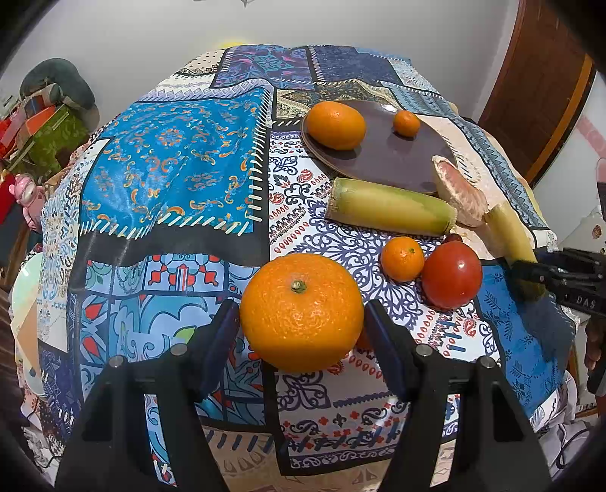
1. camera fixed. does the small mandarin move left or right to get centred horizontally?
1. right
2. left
2
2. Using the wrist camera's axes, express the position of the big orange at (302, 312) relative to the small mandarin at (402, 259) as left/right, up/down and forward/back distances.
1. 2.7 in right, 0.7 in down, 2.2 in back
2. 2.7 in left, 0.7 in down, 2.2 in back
2
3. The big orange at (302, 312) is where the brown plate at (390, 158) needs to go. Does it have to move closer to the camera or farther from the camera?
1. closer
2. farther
1
